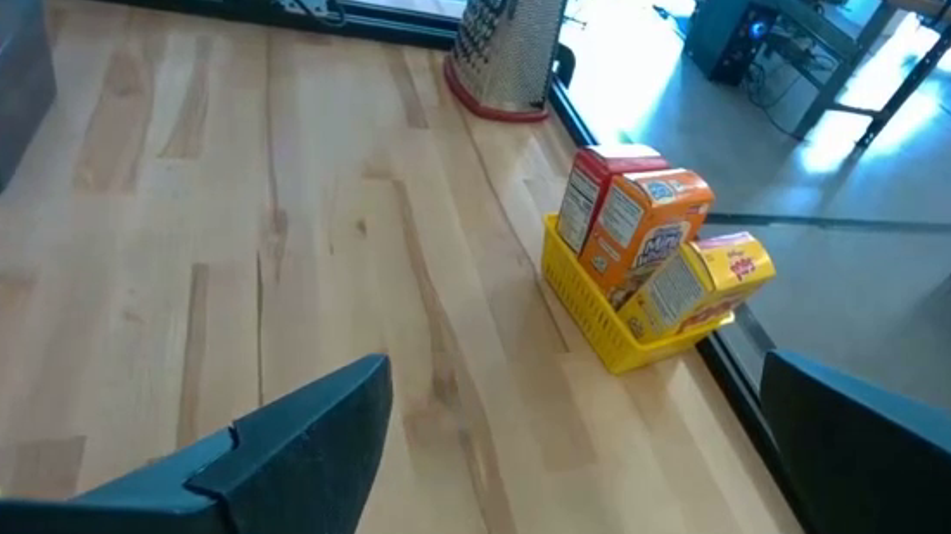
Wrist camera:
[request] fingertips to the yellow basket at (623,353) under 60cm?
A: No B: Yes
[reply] B
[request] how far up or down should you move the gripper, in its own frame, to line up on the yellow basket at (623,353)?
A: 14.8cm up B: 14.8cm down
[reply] B
